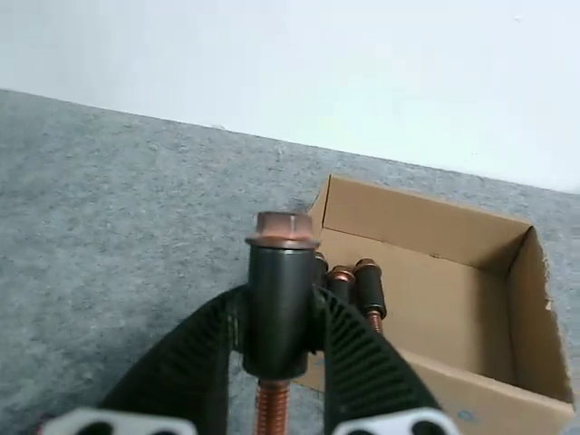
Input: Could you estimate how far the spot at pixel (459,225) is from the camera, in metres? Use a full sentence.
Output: Measured from the camera, the spot at pixel (459,225) is 0.306m away.
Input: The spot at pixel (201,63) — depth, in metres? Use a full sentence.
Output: In this image, the depth of the spot at pixel (201,63) is roughly 0.444m.
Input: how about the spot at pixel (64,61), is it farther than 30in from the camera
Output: no
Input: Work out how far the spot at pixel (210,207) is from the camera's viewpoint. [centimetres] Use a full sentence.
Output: In this image, the depth of the spot at pixel (210,207) is roughly 35.4cm.
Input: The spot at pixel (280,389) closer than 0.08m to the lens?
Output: no
